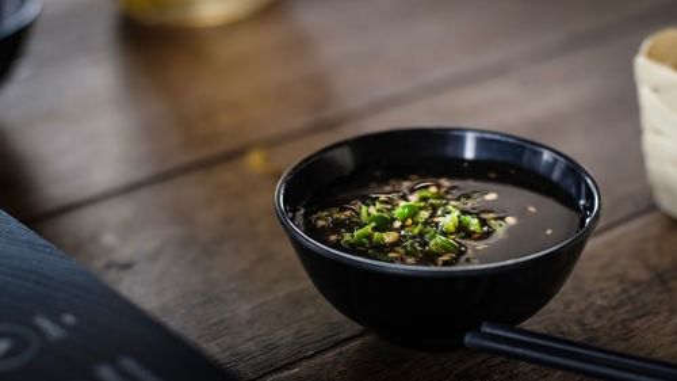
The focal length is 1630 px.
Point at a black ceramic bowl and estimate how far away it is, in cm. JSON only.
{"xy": [435, 288], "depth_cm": 56.1}
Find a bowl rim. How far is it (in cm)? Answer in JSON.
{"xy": [432, 270], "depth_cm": 55.5}
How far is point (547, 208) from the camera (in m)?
0.618
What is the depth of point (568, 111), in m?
0.838
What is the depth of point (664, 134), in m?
0.697
